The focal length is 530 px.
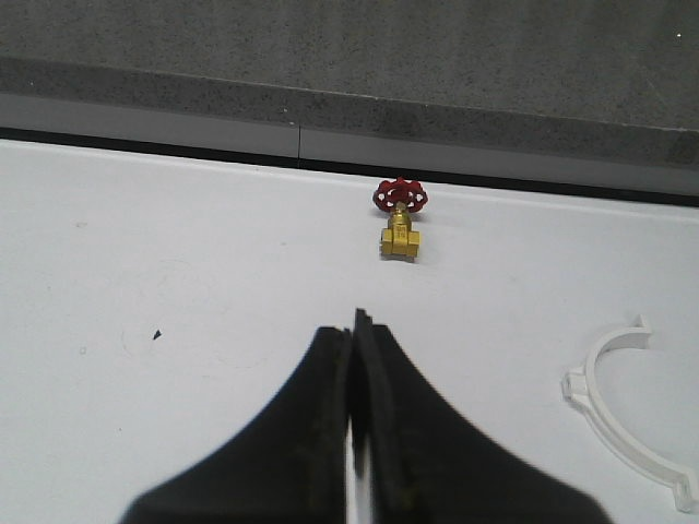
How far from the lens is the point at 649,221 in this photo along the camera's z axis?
0.559 meters

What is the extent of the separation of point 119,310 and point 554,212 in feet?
1.386

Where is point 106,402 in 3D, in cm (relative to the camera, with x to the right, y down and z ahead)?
(-16.6, 11.2, 36.7)

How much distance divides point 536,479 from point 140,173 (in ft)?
1.792

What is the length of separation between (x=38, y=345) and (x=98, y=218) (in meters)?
0.140

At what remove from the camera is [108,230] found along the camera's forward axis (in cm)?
48.6

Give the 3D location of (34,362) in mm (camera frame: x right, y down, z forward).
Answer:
(-224, 89, 384)

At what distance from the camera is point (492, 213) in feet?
1.800

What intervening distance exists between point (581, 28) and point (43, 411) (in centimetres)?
68.9

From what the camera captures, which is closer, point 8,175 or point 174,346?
point 174,346

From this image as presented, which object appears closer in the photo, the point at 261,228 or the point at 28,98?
the point at 261,228

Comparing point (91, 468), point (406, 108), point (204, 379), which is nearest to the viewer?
point (91, 468)

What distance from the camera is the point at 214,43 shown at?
0.562 metres

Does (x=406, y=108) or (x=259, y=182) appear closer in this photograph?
(x=406, y=108)

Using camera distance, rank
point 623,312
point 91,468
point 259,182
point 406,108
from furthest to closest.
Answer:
1. point 259,182
2. point 406,108
3. point 623,312
4. point 91,468

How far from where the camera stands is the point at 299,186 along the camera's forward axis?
556 mm

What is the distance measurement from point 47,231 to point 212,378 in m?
0.219

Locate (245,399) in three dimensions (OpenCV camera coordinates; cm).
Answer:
(-7.4, 11.3, 37.8)

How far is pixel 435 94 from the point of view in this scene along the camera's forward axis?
1.713ft

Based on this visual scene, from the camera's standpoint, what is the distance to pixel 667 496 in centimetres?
35.3

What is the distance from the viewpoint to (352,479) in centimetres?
24.1

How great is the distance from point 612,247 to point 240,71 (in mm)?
399

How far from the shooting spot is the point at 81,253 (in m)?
0.463
